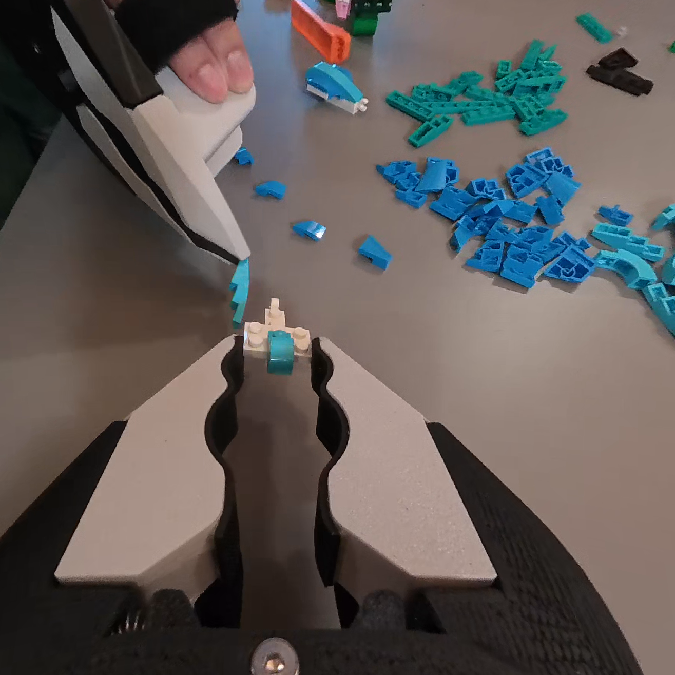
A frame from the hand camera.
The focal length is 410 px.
<question>What's the distance to the orange brick separator at pixel column 320, row 30 from the camera position? Measure in centimetres. Reply in plain English.</question>
<answer>The orange brick separator at pixel column 320, row 30 lies at roughly 31.0 centimetres from the camera.</answer>
<question>What's the distance to the grey table at pixel column 536, row 420 from the camera position? Measure in centimetres. Reply in plain English.</question>
<answer>The grey table at pixel column 536, row 420 lies at roughly 18.3 centimetres from the camera.</answer>
<question>What's the distance to the small white brick assembly at pixel column 255, row 331 from the camera position? Measure in centimetres. Reply in plain English.</question>
<answer>The small white brick assembly at pixel column 255, row 331 lies at roughly 14.3 centimetres from the camera.</answer>
<question>What's the distance to point column 157, row 556 from the camera position? Measure in centimetres. Reply in plain English.</question>
<answer>Point column 157, row 556 lies at roughly 5.9 centimetres from the camera.</answer>
